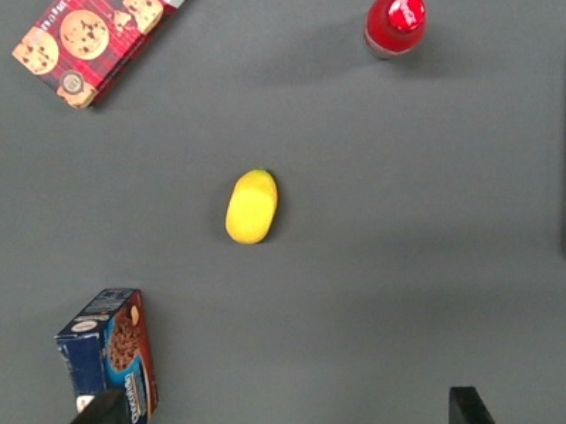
### Looking at this photo, which direction (right or left) should the gripper shift to avoid the cookie box seen at column 108, row 350?
A) right
B) left
A) right

### Starting from the cookie box seen at column 108, row 350, which way in the image do you go to reach the lemon seen at column 251, row 206: up or down?
A) down
B) up
B) up

### right or left: where does the lemon seen at column 251, row 206 have to go to get to the cookie box seen at column 108, row 350?
A) left
B) right
A) left

